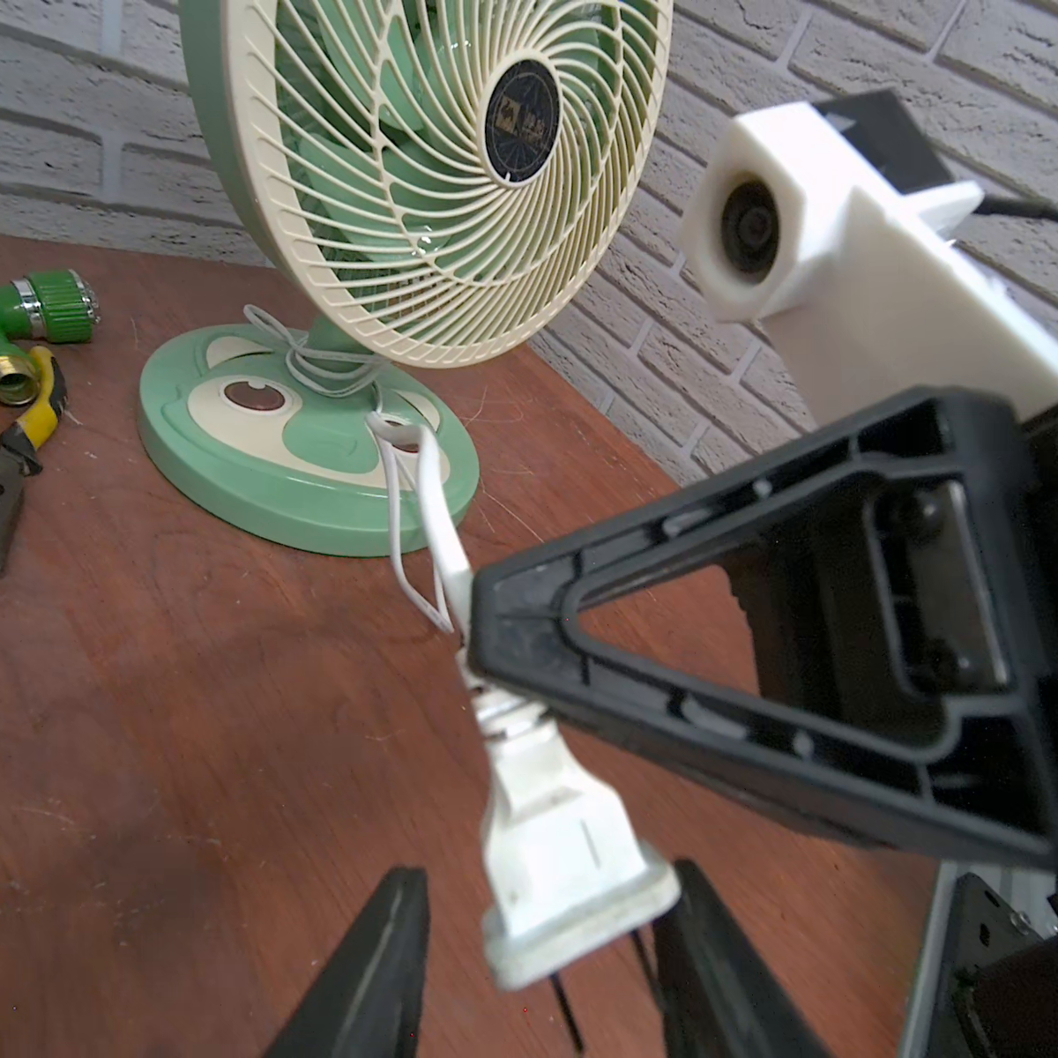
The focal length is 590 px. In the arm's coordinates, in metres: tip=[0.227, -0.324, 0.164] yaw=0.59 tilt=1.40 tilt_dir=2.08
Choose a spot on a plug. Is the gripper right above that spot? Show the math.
Plug: pixel (563, 823)
Going straight down, the gripper lands at: (550, 872)
Offset right in the picture ≈ -0.006 m, after correcting for the viewing angle (in raw pixels, the point is right of the landing spot)
Offset up in the picture ≈ -0.001 m
Picture right, in the arm's axes = (cos(yaw), sin(yaw)) = (cos(0.59), sin(0.59)) = (0.831, 0.556)
Picture up, in the arm's axes = (-sin(yaw), cos(yaw)) = (-0.556, 0.831)
Move = offset right * picture right + offset up * picture up = -0.006 * (0.831, 0.556) + (-0.001) * (-0.556, 0.831) = (-0.004, -0.004) m
New position = tip + move = (0.227, -0.324) + (-0.004, -0.004) = (0.223, -0.328) m
Distance to move = sqrt((-0.004)^2 + (-0.004)^2) = 0.006 m
Lined up (within 0.02 m)? 0.006 < 0.02, so yes
